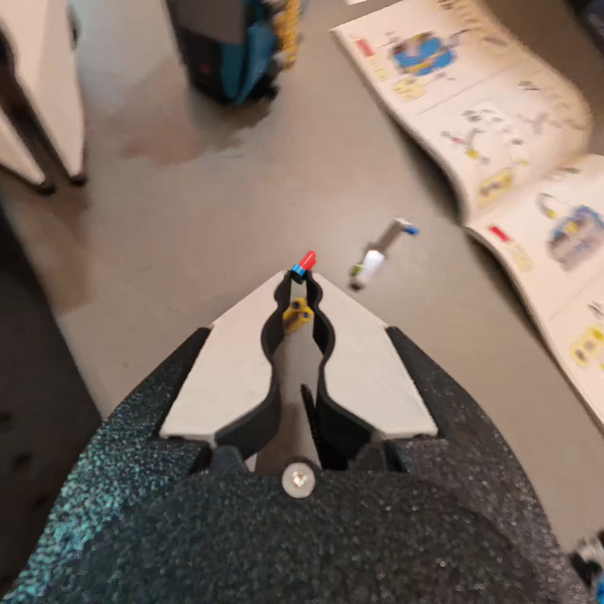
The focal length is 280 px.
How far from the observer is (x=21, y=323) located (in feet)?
0.47

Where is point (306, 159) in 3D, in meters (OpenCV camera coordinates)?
(0.003, -0.100, 0.196)

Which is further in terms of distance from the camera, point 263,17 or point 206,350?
point 263,17

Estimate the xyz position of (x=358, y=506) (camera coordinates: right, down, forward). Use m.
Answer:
(0.010, 0.035, 0.048)

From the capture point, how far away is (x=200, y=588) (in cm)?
4.0

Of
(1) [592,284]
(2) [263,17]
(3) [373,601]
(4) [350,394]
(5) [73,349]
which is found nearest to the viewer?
(3) [373,601]

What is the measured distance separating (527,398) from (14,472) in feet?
0.96

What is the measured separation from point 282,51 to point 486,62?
6.72 inches

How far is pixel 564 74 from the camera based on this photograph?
237 mm

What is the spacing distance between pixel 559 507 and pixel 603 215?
20.4 centimetres

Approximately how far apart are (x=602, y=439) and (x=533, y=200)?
173 mm

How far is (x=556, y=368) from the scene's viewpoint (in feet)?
0.64

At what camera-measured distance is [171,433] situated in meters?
0.06

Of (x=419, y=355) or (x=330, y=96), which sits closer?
(x=419, y=355)

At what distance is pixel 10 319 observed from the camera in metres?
0.14

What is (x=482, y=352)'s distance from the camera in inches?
7.52

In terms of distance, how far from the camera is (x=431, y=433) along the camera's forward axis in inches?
2.49

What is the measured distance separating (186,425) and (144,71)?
237 millimetres

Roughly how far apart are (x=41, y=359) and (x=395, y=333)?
0.570ft

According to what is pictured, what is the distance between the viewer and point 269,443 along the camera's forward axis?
16.5 centimetres

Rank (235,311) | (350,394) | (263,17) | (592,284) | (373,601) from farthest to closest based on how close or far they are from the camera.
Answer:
(592,284)
(263,17)
(235,311)
(350,394)
(373,601)

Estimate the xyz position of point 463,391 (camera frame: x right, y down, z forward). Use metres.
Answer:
(0.042, 0.024, 0.073)

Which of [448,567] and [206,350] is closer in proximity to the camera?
[448,567]
